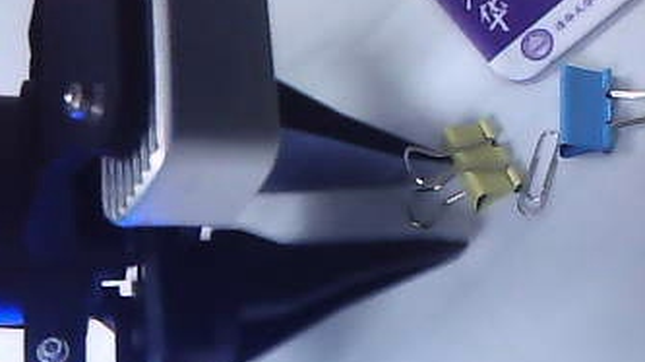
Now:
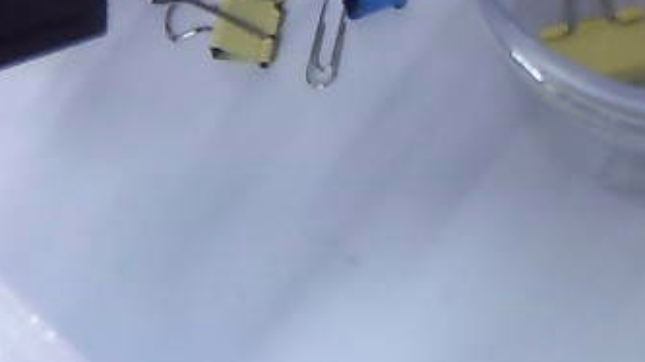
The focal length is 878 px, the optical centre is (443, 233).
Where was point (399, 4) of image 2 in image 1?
[608, 150]
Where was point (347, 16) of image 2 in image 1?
[560, 154]
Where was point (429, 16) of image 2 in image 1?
[635, 160]
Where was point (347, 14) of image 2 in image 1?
[560, 153]
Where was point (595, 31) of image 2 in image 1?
out of view
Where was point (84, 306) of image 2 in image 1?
out of view
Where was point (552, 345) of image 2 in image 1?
out of view
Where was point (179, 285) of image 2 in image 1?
out of view
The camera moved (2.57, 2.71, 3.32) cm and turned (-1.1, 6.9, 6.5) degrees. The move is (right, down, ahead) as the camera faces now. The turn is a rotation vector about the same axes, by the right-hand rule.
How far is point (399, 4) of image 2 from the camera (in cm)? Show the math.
Match in image 1: (608, 150)
Lens distortion: small
With the camera's turn undone = (608, 150) rotated by (1.1, -6.9, -6.5) degrees = (490, 122)
Parallax in y = 122 - 4 = 118 px
Pixels from centre = 122 - 233 = -111 px
Depth = (focal length · move down - pixels from centre · move ahead) / parallax = (878 · 2.71 - (-111) · 3.32) / 118 = (2379.38 - (-368.52)) / 118 = 2747.9 / 118 = 23.3 cm
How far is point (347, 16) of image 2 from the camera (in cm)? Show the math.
Match in image 1: (560, 154)
Lens distortion: small
With the camera's turn undone = (560, 154) rotated by (1.1, -6.9, -6.5) degrees = (443, 131)
Parallax in y = 131 - 16 = 115 px
Pixels from centre = 131 - 233 = -102 px
Depth = (focal length · move down - pixels from centre · move ahead) / parallax = (878 · 2.71 - (-102) · 3.32) / 115 = (2379.38 - (-338.64)) / 115 = 2718.02 / 115 = 23.6 cm
